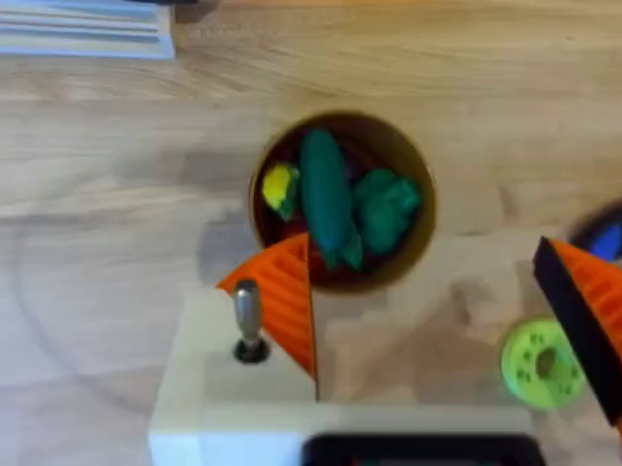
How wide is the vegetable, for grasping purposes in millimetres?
36 millimetres

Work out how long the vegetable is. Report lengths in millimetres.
101 millimetres

